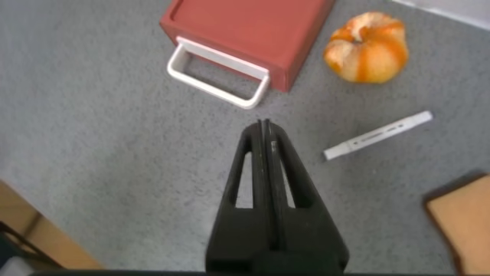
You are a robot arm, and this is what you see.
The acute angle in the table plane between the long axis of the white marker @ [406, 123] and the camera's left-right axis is 20°.
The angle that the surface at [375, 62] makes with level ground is 32°.
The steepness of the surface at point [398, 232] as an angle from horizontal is 0°.
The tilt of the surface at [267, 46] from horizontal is 4°.
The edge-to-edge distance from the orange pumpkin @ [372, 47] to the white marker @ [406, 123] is 0.053 meters.
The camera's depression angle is 72°.
